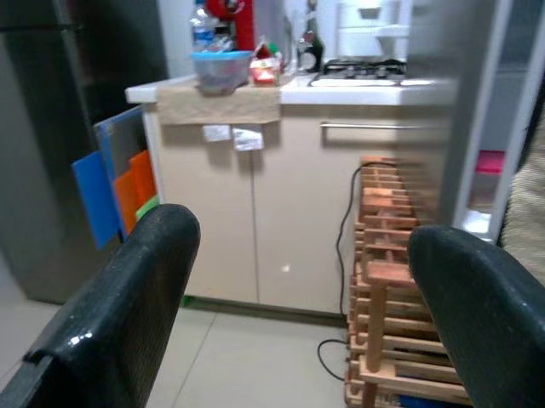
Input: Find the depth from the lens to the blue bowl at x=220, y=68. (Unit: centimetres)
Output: roughly 81.7 cm
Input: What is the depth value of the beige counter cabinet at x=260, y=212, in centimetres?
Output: roughly 97.9 cm
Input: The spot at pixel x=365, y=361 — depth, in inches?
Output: roughly 20.8 in
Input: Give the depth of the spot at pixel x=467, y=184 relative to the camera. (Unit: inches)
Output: roughly 15.9 in
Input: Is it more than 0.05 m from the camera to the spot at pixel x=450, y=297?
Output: yes
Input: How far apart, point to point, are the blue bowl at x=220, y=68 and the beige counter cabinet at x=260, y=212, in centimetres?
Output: roughly 39.2 cm
